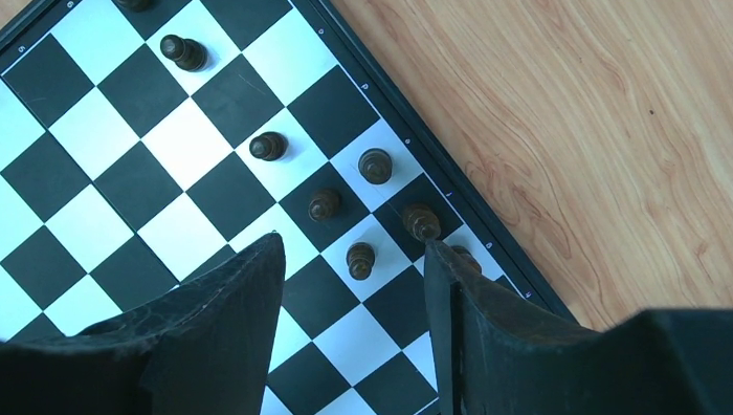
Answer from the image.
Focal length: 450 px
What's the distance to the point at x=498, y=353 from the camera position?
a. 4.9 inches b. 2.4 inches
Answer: b.
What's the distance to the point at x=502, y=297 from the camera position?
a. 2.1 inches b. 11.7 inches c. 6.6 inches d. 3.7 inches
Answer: d.
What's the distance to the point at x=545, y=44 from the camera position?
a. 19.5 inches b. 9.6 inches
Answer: b.
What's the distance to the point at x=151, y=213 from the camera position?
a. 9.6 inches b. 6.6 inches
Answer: a.
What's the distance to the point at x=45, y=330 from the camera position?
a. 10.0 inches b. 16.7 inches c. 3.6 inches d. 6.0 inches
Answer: a.
